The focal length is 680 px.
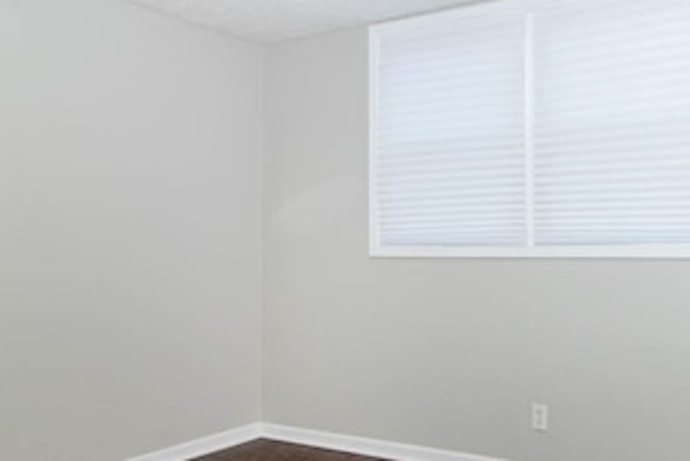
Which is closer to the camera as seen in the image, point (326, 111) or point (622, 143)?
point (622, 143)

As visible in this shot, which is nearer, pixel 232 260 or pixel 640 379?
pixel 640 379

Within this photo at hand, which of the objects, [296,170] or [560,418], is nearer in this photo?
[560,418]

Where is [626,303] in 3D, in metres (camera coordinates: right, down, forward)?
(1.36, 0.35, 3.07)

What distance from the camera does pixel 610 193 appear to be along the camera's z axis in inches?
125

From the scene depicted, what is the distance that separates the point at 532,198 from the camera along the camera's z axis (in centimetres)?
344

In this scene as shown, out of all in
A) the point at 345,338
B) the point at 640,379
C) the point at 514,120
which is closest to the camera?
the point at 640,379

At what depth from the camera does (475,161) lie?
3.72 meters

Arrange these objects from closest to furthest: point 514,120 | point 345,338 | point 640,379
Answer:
point 640,379, point 514,120, point 345,338

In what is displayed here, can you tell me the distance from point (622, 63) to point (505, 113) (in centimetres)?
68

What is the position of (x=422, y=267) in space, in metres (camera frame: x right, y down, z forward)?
(0.47, 0.21, 3.90)

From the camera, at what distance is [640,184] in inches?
121

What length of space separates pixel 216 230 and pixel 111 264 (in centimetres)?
72

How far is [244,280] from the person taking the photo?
4578mm

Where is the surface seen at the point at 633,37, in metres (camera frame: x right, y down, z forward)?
(1.39, -0.93, 3.12)

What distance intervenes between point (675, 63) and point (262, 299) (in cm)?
293

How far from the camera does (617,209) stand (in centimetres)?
314

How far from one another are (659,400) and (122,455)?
2835 mm

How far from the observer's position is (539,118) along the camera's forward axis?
3450 mm

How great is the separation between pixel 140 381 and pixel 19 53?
175 centimetres

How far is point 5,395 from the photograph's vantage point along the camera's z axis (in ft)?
11.5

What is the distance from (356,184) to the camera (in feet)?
13.9

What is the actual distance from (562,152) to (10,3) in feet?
8.85
